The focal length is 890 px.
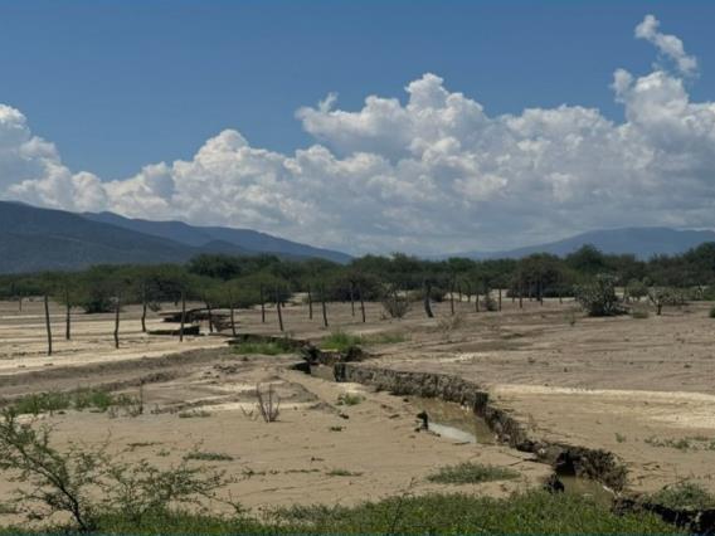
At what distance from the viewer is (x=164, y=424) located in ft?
63.2

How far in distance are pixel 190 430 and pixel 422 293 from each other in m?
58.8

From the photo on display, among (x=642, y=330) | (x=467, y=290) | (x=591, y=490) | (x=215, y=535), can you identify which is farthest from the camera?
(x=467, y=290)

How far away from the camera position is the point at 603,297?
5279 centimetres

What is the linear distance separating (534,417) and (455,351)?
646 inches

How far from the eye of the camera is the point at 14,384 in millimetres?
28515

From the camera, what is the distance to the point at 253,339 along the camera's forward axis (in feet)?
146

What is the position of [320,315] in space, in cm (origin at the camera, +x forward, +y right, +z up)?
(6238, -261, -332)

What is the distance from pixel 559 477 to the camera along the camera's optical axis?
14.2m

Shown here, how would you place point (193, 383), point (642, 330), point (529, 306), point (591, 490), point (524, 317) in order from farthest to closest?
point (529, 306) > point (524, 317) > point (642, 330) > point (193, 383) > point (591, 490)

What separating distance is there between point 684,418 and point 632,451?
388 centimetres

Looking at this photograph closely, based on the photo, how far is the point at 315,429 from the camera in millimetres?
18485

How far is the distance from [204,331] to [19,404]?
31026 millimetres

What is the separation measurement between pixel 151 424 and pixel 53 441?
247 cm

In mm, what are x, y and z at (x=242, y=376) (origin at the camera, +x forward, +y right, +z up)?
(28974, -3765, -3560)

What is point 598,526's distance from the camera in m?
9.14

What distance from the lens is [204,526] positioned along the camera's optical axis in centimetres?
951

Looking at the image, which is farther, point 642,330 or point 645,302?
point 645,302

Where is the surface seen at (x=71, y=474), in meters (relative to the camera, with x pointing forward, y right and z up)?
(13.57, -4.38, -3.17)

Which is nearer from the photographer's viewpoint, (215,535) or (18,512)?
(215,535)

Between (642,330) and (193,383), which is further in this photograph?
(642,330)

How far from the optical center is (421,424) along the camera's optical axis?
19248 mm

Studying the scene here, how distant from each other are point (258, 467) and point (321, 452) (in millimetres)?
1713
